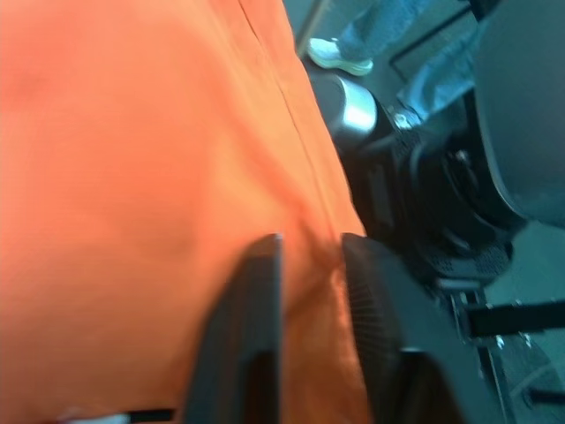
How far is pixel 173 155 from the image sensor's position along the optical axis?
0.298ft

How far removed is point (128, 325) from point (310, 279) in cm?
4.9

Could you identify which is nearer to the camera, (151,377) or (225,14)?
(151,377)

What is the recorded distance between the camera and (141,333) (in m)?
0.08

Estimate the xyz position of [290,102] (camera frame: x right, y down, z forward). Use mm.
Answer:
(3, -38, 120)

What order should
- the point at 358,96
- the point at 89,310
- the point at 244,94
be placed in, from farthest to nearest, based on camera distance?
the point at 358,96
the point at 244,94
the point at 89,310

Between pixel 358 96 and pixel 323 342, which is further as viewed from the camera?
pixel 358 96

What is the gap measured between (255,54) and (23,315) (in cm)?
10.2

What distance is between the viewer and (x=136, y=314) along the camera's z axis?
3.03 inches

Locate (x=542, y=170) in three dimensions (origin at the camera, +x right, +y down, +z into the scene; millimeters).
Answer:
(116, -19, 154)

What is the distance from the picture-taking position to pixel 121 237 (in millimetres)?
79

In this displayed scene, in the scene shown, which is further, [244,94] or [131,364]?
[244,94]

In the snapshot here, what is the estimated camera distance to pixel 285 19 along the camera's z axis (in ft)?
0.47

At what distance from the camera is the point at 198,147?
0.10m

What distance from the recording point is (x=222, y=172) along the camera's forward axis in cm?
9.7

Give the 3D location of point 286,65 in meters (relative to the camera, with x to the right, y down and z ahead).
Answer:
(0.001, -0.054, 0.129)

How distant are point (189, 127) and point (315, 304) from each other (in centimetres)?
6.0

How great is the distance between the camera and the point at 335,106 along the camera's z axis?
0.32 m

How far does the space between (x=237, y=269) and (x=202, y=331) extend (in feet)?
0.08

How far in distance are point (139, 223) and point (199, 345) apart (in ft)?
0.11

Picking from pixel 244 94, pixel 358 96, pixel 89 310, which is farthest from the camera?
pixel 358 96

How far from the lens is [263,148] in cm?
10.4
